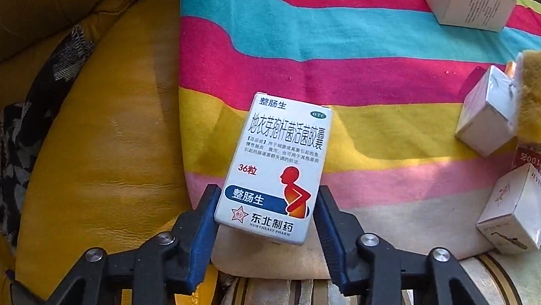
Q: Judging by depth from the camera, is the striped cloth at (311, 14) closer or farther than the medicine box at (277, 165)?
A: Farther.
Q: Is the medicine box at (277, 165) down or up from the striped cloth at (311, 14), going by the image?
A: Down.
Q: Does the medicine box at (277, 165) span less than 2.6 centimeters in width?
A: No.
